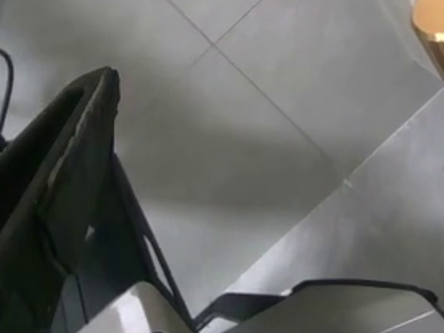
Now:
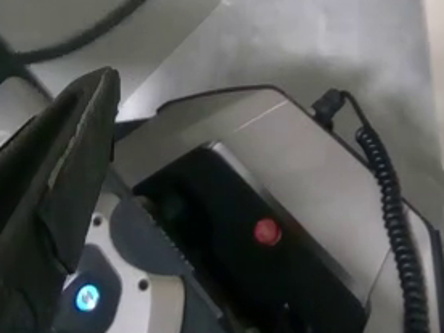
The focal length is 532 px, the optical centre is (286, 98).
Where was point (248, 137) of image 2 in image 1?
out of view
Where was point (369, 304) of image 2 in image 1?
out of view
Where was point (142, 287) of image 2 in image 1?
out of view
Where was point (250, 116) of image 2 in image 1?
[384, 320]
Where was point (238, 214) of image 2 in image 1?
out of view
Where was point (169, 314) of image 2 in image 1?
out of view
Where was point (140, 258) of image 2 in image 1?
out of view
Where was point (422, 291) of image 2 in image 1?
out of view
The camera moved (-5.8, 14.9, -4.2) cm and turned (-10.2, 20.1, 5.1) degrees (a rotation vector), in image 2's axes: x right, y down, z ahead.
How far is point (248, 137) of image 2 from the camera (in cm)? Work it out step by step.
In image 1: out of view, so can't triangulate
Depth by eye ≈ 83.8 cm
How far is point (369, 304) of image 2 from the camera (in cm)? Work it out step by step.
In image 1: out of view, so can't triangulate
Depth by eye ≈ 72.6 cm
